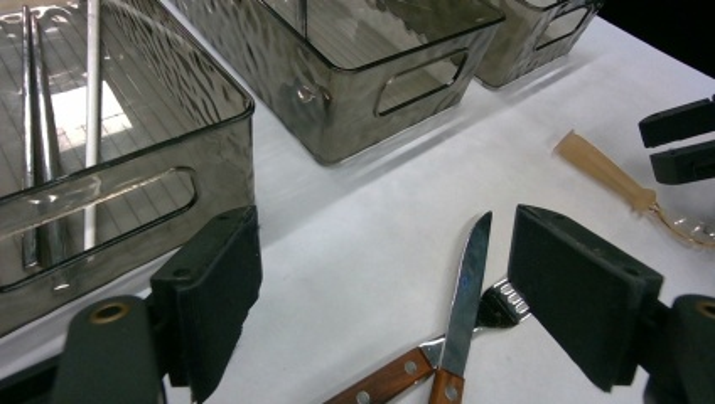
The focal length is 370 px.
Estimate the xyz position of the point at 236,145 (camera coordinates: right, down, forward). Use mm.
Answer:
(-55, -26, 167)

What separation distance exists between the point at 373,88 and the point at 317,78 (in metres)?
0.03

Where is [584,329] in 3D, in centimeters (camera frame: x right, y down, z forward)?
(4.7, 2.6, 7.5)

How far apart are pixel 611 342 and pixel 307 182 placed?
191mm

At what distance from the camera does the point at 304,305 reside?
0.19 meters

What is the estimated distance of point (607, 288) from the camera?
6.9 centimetres

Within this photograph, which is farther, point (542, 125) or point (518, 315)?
point (542, 125)

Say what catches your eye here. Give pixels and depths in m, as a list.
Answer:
- wooden-handled knife (462, 295): 0.202 m
- fork (496, 303): 0.207 m

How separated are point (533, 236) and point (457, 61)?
20.2 cm

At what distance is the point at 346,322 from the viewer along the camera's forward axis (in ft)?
0.62

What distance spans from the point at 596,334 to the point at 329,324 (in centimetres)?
13.5

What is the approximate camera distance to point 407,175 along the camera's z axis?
256mm

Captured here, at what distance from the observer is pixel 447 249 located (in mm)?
226

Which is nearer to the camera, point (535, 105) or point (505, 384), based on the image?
point (505, 384)

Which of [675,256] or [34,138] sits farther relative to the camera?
[675,256]

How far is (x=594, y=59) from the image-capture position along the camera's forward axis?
1.328ft

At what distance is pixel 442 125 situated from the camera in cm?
29.5

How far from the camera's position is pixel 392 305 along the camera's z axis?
19.9 cm
